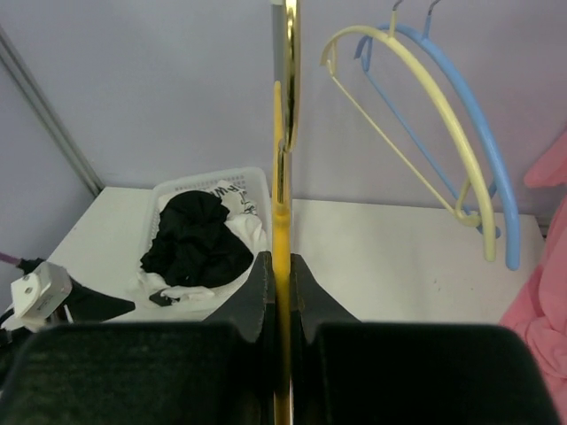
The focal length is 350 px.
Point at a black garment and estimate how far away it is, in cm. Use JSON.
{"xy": [196, 251], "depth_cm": 57.7}
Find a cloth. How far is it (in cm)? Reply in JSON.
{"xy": [536, 314], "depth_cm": 60.1}
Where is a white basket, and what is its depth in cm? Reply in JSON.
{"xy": [251, 177], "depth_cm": 81.3}
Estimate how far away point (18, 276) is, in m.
0.796
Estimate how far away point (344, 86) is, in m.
0.642
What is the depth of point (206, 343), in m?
0.033
